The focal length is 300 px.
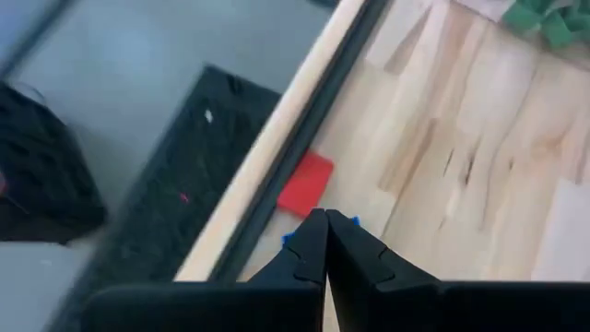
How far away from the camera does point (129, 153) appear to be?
3.803ft

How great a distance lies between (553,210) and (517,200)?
34mm

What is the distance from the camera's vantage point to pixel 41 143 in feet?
3.107

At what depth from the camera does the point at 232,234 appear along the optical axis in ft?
0.804

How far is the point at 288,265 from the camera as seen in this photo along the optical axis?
0.063m

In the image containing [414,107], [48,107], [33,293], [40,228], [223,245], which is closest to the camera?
[223,245]

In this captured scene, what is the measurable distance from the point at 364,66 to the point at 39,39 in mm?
1607

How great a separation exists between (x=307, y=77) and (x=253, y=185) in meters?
0.121

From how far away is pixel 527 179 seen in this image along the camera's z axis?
0.923 feet

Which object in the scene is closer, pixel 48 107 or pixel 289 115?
pixel 289 115

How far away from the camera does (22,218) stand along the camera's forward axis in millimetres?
746

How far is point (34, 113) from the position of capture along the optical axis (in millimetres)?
1011

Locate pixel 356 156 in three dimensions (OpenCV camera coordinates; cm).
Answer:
(5.5, -1.2, 28.4)

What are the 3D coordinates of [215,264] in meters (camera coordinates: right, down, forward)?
(-0.066, 0.077, 0.239)

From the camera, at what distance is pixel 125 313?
0.118 ft

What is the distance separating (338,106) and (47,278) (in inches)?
48.82

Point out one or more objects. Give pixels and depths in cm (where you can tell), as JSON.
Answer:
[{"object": "red block", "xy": [306, 183], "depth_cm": 26.1}, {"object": "blue block", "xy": [356, 220]}]
